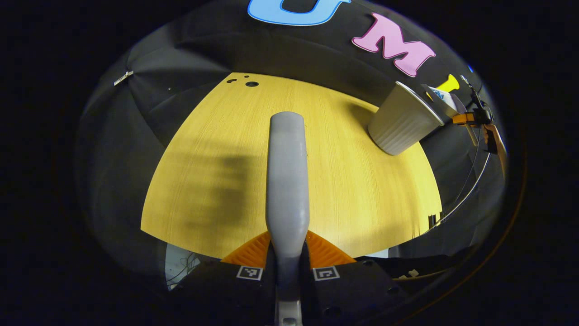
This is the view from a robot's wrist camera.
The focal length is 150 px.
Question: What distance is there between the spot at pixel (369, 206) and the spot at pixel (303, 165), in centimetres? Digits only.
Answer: 29.8

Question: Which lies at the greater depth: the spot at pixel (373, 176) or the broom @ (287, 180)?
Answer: spot at pixel (373, 176)

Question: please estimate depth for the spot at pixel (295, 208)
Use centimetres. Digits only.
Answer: 10.0

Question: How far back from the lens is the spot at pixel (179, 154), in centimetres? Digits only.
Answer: 27.7

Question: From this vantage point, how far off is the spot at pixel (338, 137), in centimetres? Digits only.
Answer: 40.9

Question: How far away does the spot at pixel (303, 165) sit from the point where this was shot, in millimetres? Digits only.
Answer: 116

